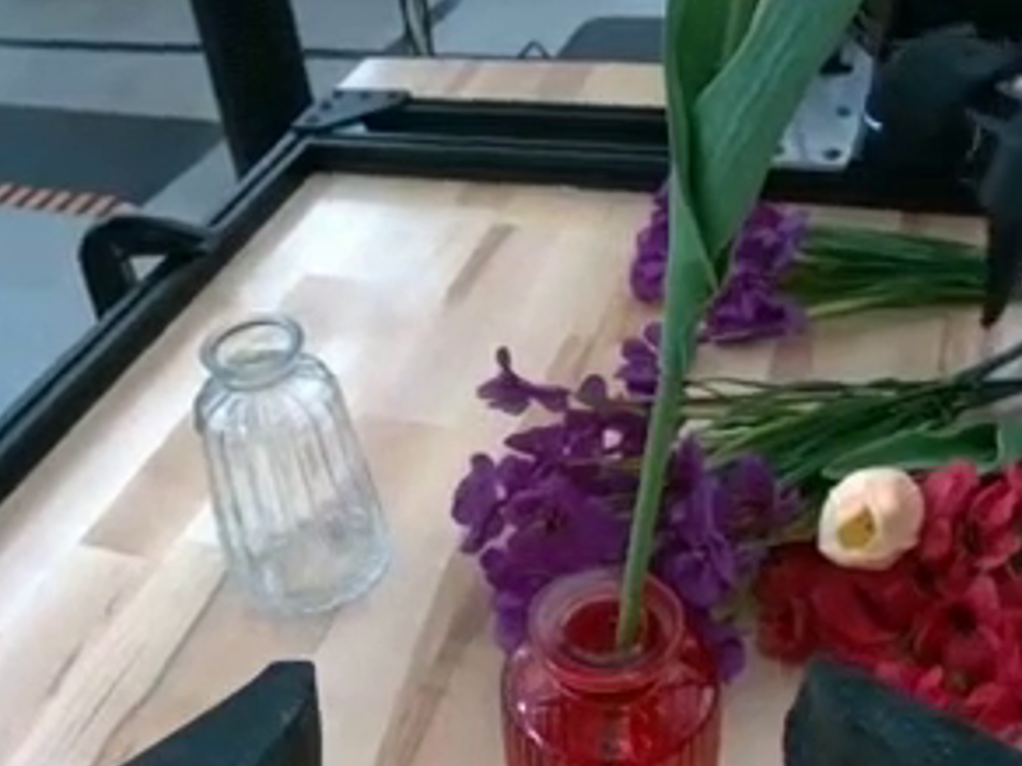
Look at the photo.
Q1. The cream tulip at pixel (876, 505) width?
A1. 32 mm

Q2. Depth of the red vase at pixel (610, 711) from the viewer?
A2. 247 mm

Q3. Give the depth of the cream tulip at pixel (876, 505) relative to the camera.
A3. 356 mm

